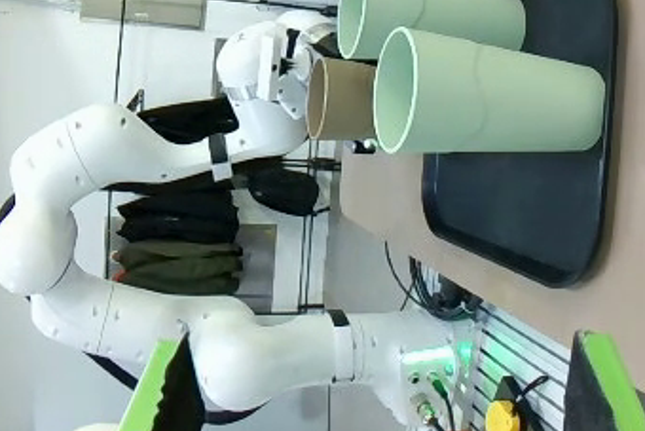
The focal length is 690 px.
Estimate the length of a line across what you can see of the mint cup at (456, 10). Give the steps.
Physical size: about 17.0 cm
Edges: (340, 10), (524, 10)
Apparent size = 524 - 340 = 184 px
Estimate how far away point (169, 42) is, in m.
4.12
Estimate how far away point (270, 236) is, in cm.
434.2
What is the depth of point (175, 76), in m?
4.14
